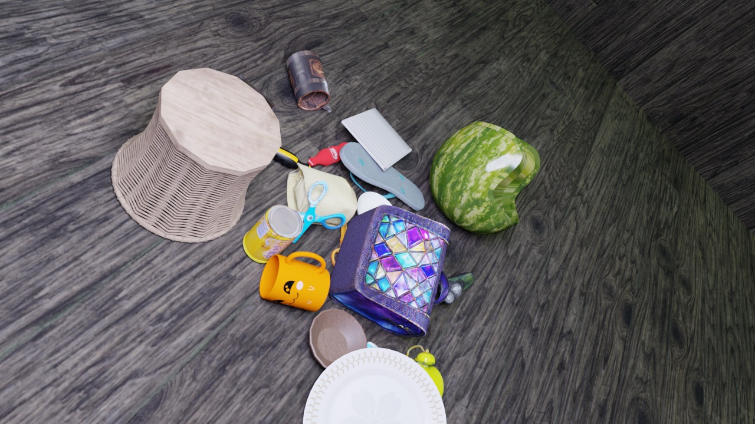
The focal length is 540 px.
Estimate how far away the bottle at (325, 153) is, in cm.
116.4
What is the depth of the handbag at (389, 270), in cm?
101.5
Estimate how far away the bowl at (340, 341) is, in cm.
94.4
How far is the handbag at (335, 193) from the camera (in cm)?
106.7
